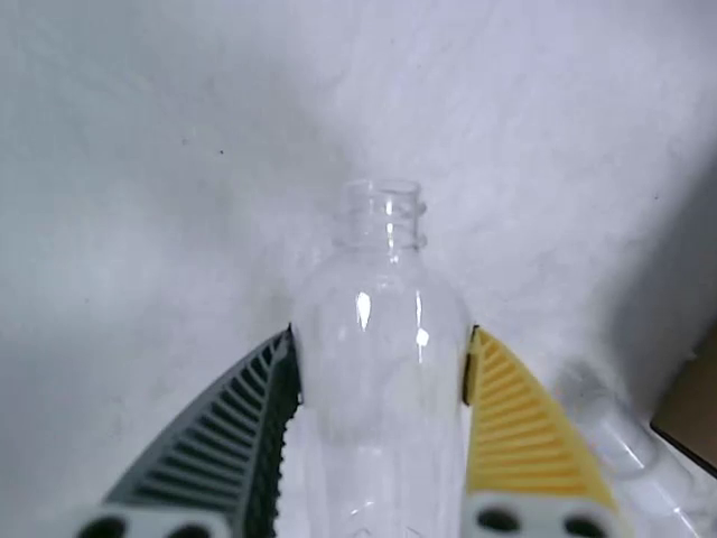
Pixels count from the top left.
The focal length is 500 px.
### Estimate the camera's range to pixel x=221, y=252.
roughly 6.7in

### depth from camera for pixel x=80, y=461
roughly 6.9in

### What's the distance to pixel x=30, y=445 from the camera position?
roughly 6.8in

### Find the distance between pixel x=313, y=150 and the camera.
roughly 6.7in

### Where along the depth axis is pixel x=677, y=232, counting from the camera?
roughly 7.0in

